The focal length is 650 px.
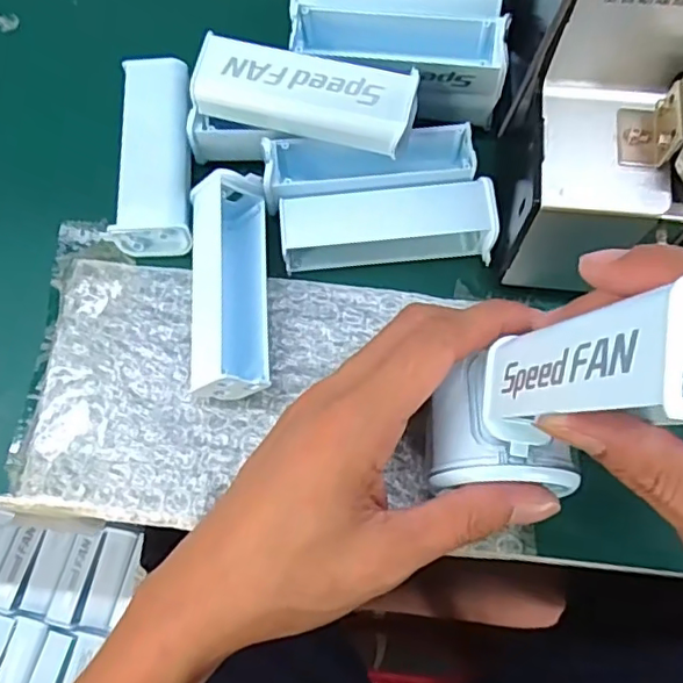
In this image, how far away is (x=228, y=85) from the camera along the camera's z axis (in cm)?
29.8

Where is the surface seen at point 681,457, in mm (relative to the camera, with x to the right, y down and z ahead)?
(92, 31, 176)

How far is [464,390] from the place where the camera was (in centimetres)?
24.9

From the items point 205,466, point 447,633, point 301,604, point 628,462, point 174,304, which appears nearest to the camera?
point 628,462

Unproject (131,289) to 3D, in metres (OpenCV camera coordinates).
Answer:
(-0.103, -0.025, 0.319)

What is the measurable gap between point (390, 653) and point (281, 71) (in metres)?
0.84

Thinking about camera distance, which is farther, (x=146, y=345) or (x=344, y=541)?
(x=146, y=345)

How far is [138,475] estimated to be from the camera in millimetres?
287

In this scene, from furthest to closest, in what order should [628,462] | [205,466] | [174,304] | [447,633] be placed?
[447,633] > [174,304] > [205,466] > [628,462]

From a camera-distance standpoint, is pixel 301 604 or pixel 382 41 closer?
pixel 301 604

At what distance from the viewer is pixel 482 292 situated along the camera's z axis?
318mm

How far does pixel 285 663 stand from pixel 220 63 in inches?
14.10

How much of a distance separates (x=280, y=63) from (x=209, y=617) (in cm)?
23.4

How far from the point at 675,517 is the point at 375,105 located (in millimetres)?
203

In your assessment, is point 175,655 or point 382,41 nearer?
point 175,655

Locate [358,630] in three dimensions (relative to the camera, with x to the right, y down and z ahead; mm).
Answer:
(23, 400, 900)

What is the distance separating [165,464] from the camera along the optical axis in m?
0.29

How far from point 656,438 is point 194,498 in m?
0.19

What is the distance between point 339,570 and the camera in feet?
0.74

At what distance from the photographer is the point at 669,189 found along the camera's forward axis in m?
0.24

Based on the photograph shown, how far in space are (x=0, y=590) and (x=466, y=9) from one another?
70.8 centimetres

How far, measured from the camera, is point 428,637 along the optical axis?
899 mm

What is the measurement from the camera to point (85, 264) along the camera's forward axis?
32.5cm
